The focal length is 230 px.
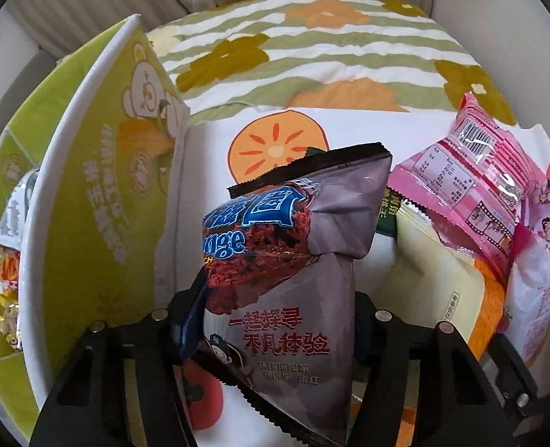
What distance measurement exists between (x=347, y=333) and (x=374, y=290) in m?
0.079

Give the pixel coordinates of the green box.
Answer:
(99, 217)

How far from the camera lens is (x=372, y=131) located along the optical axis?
0.574 feet

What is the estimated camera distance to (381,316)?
0.074 m

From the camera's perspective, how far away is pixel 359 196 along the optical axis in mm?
78

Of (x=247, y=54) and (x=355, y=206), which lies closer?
(x=355, y=206)

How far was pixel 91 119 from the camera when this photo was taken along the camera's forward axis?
7.0 centimetres

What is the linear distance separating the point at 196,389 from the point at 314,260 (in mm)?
140

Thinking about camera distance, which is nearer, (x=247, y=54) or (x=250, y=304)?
(x=250, y=304)

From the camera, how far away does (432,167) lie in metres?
0.124

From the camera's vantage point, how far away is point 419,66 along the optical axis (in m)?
0.395

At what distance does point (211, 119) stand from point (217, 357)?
17.86 inches

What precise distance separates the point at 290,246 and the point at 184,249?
0.108m

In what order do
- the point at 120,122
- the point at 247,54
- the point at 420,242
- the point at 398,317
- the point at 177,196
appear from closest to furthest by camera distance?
1. the point at 398,317
2. the point at 120,122
3. the point at 420,242
4. the point at 177,196
5. the point at 247,54

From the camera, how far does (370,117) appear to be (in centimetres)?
17.7

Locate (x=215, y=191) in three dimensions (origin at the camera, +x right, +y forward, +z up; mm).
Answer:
(-46, 172, 25)

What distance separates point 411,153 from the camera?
16.4cm

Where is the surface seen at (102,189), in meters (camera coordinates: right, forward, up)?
(-0.081, 0.083, 0.015)
